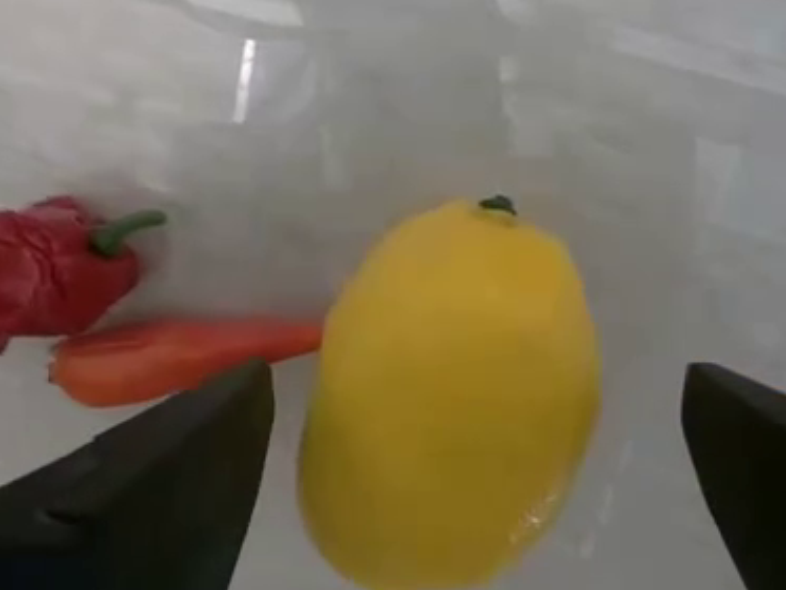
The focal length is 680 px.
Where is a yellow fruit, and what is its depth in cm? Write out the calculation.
Position in the image: (456, 397)
Opposite edges: (320, 372), (593, 426)
Size in pixels = sqrt((593 - 320)**2 + (426 - 372)**2) = 278 px
Real size ~ 4.2 cm
Depth = focal length * real size / size in pixels = 680 * 4.2 / 278 = 10.3 cm
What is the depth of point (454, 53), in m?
0.123
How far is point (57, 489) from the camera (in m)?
0.062
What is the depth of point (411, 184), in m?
0.131
